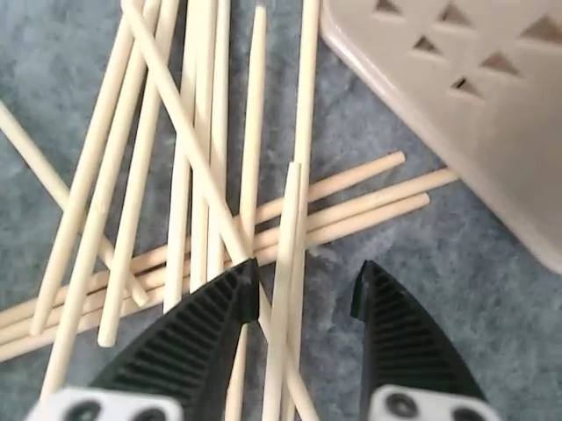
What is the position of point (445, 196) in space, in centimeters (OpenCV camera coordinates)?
(5.9, -0.6, 15.0)

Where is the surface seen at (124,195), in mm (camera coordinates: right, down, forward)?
(-61, -6, 147)

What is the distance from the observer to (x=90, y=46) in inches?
5.79

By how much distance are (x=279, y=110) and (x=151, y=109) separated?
0.046 m

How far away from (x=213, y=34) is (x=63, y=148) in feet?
0.226

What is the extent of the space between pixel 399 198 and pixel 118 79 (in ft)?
0.362

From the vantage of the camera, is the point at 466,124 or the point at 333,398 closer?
the point at 466,124

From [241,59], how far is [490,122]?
89 mm

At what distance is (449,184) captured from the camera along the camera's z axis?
151 mm

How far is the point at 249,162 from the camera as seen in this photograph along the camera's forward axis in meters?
0.141

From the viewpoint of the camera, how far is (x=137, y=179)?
136 millimetres

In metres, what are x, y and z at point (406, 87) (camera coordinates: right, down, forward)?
(0.039, -0.042, 0.135)

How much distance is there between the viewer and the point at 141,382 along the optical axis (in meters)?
0.081

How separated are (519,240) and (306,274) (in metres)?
0.083

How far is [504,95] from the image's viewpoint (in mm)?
102

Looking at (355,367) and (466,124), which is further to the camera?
(355,367)

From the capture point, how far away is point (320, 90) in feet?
0.492

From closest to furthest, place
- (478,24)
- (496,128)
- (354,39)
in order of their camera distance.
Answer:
(478,24) → (496,128) → (354,39)

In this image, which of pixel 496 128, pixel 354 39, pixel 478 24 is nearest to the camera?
pixel 478 24

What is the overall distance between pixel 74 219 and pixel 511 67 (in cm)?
13.8

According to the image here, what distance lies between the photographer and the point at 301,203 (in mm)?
141

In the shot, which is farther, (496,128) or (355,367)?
(355,367)

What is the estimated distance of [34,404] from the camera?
0.471ft
